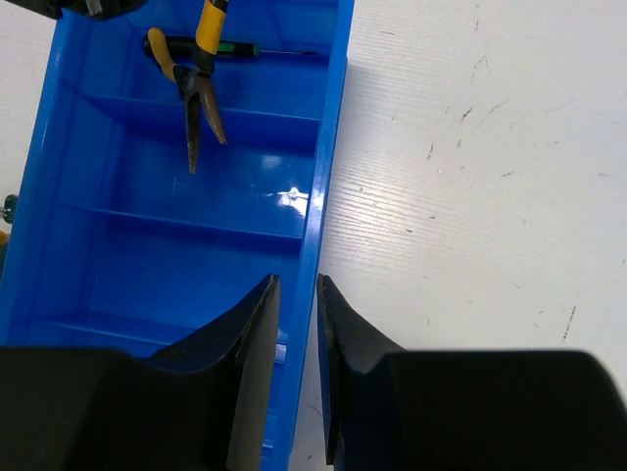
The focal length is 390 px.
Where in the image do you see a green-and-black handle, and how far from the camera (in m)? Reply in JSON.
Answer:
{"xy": [244, 47], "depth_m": 0.319}

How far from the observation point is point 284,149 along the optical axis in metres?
0.322

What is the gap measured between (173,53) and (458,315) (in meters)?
0.321

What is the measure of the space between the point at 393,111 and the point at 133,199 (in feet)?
0.765

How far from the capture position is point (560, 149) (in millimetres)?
312

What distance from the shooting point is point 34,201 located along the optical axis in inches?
9.81

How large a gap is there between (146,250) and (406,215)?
0.714 ft

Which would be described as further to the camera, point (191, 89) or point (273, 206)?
point (273, 206)

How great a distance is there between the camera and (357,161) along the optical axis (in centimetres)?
32.1

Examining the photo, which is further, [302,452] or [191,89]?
[302,452]

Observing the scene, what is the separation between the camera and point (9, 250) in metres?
0.245

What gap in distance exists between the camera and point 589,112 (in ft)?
1.028

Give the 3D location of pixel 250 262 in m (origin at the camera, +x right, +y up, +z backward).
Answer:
(-0.052, -0.017, -0.315)

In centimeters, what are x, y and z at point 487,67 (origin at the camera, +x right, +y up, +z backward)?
(14.7, 14.8, -32.2)

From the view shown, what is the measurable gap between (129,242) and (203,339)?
269mm

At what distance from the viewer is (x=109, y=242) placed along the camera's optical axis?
318 mm

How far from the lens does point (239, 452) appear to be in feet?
0.242

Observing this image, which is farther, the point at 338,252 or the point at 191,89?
the point at 338,252
